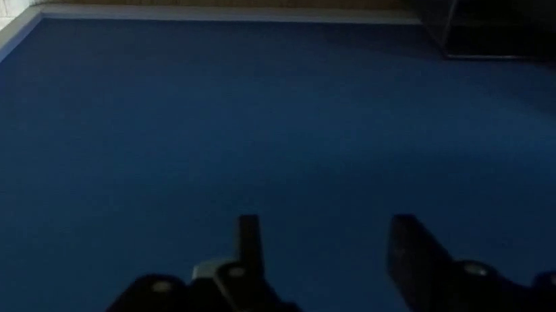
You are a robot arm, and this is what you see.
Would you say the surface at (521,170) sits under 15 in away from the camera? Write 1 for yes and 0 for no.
0
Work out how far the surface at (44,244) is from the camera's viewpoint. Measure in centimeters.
44.8 cm
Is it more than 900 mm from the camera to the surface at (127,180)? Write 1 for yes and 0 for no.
0
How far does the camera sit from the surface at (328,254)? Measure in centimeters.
46.4 cm
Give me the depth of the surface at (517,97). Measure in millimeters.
838 mm
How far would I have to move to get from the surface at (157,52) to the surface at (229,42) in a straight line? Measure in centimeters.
15.7 cm
